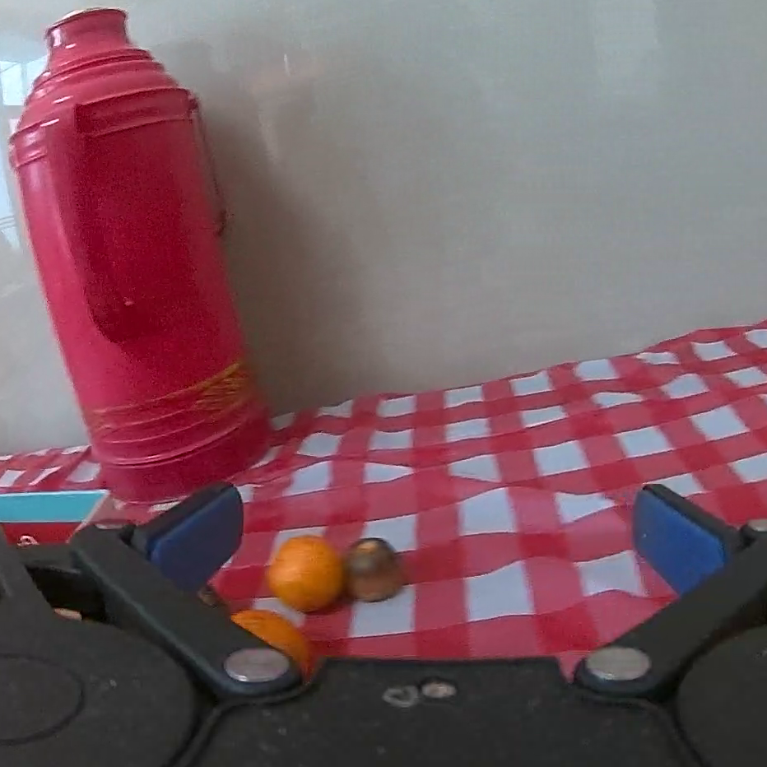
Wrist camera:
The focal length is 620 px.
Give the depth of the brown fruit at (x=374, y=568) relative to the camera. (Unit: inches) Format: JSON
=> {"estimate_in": 10.9}
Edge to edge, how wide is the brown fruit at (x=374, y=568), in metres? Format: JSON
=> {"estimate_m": 0.028}
